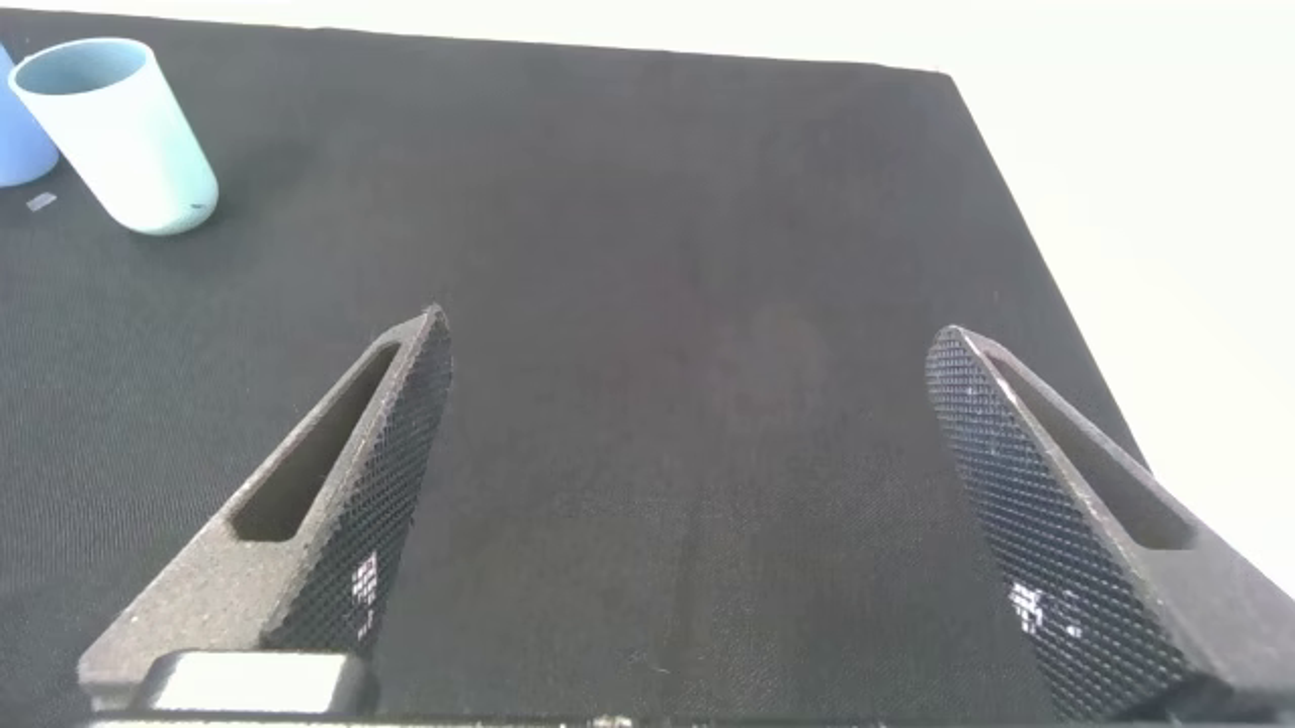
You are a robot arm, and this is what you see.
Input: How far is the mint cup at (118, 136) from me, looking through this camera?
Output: Approximately 378 mm.
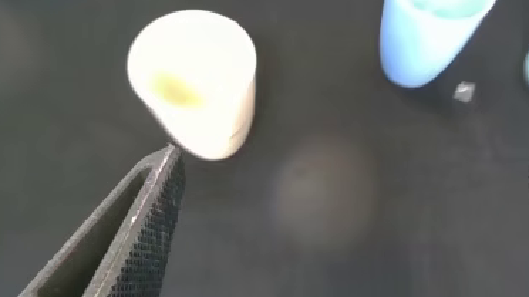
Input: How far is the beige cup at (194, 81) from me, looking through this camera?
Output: Approximately 349 mm.
